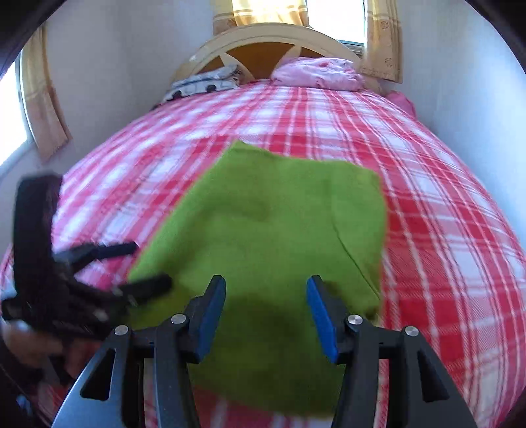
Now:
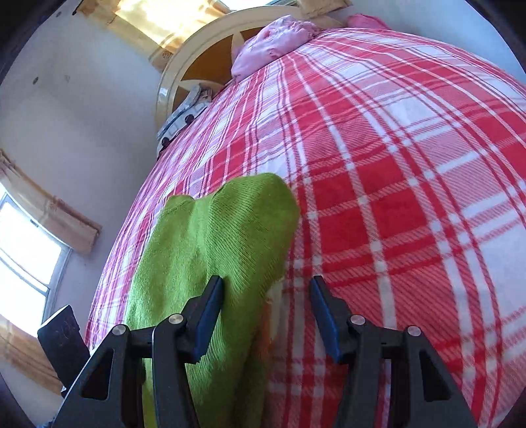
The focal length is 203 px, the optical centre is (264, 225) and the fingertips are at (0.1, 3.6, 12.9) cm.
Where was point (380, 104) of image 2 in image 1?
[412, 173]
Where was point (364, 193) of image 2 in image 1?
[402, 210]
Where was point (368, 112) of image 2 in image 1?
[405, 174]
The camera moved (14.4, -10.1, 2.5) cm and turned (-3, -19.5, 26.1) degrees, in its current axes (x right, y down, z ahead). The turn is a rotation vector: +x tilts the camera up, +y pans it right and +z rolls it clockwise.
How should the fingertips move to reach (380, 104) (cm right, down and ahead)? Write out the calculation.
Same point in image 1: (412, 173)
Lens distortion: too large to triangulate
Depth by eye ≈ 15.2 cm
Right of the camera ≈ 11.6 cm
Down from the camera ≈ -12.1 cm
From the fingertips = (right, down, depth) - fingertips = (11.6, -12.1, 15.2) - (0.1, 3.6, 12.9) = (11.5, -15.7, 2.3) cm
Between the fingers? no
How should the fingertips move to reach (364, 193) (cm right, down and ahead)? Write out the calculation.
Same point in image 1: (402, 210)
Lens distortion: too large to triangulate
Depth by eye ≈ 12.4 cm
Right of the camera ≈ 6.7 cm
Down from the camera ≈ -2.1 cm
From the fingertips = (right, down, depth) - fingertips = (6.7, -2.1, 12.4) - (0.1, 3.6, 12.9) = (6.6, -5.7, -0.5) cm
Between the fingers? no
